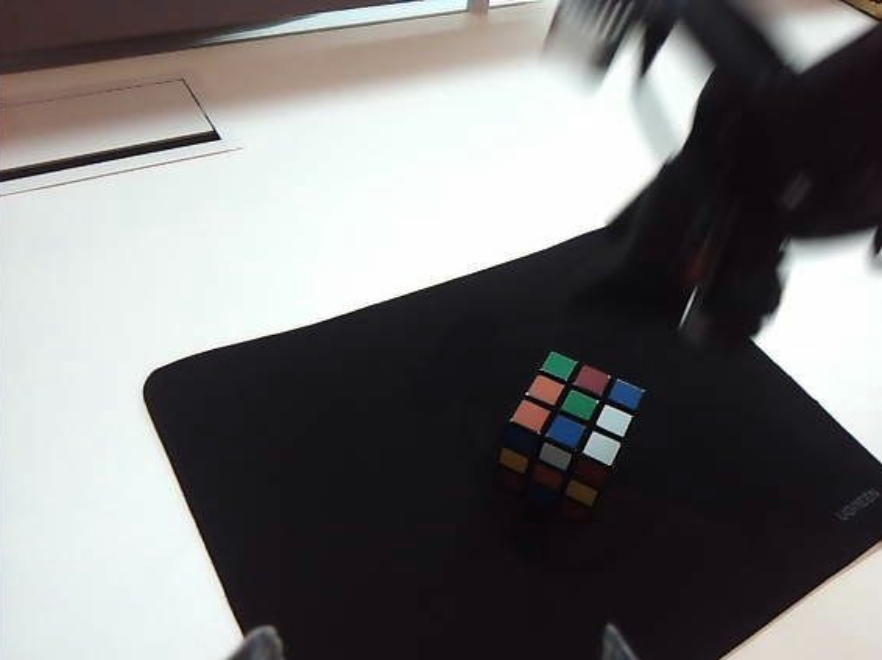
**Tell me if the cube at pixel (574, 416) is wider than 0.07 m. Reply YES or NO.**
NO

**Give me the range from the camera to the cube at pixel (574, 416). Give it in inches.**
14.0 in

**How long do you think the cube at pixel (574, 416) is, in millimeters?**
82 mm

